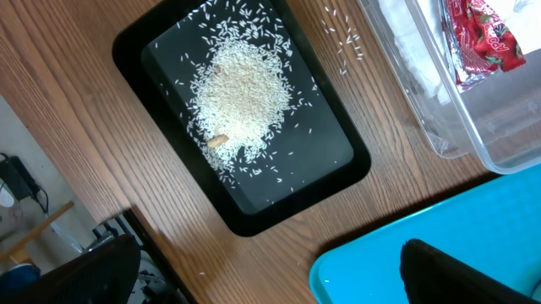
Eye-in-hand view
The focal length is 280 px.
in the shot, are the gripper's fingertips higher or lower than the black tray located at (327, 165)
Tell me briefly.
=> In the shot, the gripper's fingertips appear lower than the black tray located at (327, 165).
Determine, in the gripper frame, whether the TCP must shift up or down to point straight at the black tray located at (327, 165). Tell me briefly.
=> It's down.
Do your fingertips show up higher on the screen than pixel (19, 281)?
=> Yes.
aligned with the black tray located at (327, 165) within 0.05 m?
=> No.
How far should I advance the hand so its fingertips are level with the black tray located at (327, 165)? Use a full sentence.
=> The fingertips would draw even with the black tray located at (327, 165) after a forward move of 0.235 m.
